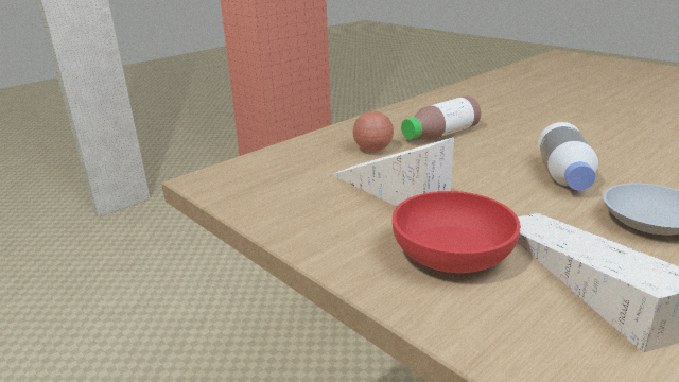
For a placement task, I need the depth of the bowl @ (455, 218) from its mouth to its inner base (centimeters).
3.1

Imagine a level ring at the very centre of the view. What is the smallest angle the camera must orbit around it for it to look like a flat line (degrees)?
26

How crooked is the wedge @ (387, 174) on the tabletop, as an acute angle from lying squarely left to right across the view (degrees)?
50

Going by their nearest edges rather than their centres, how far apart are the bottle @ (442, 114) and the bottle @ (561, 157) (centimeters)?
12.4

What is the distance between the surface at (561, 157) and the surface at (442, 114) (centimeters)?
19.9

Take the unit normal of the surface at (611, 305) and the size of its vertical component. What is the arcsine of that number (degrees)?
0

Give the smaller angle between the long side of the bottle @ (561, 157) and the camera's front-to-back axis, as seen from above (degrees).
9

